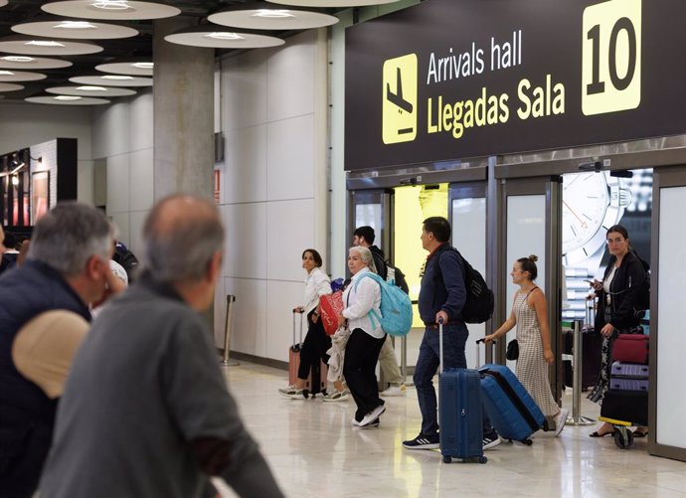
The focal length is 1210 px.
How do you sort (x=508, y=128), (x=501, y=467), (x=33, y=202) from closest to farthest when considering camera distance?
(x=501, y=467), (x=508, y=128), (x=33, y=202)

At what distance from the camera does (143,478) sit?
91.5 inches

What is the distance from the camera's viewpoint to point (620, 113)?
9.30m

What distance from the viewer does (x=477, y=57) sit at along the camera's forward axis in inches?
447

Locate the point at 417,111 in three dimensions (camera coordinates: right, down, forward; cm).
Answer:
(77, -142, 1248)

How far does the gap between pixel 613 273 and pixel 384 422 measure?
242 cm

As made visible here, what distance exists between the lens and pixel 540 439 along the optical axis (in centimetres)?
973

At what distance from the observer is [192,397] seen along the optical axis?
2.27 metres

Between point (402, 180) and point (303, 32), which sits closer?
point (402, 180)

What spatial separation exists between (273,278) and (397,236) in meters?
2.14

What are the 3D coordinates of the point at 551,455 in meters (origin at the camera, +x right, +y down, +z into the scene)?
(1.55, 1.54, 8.96)

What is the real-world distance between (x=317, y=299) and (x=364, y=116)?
7.74ft

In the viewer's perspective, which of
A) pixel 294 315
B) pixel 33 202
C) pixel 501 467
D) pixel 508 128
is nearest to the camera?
pixel 501 467

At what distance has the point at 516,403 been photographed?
9.26 metres

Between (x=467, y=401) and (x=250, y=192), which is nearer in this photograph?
(x=467, y=401)

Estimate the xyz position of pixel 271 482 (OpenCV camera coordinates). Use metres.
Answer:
(-0.15, 0.48, 2.46)

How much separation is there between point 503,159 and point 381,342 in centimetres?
212

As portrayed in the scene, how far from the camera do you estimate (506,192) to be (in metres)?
10.9

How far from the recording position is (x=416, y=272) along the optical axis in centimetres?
1491

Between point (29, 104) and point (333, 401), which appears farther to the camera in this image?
point (29, 104)

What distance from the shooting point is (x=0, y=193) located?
83.1 ft

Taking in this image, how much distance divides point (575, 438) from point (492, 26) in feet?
12.7

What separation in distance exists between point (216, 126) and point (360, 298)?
8451mm
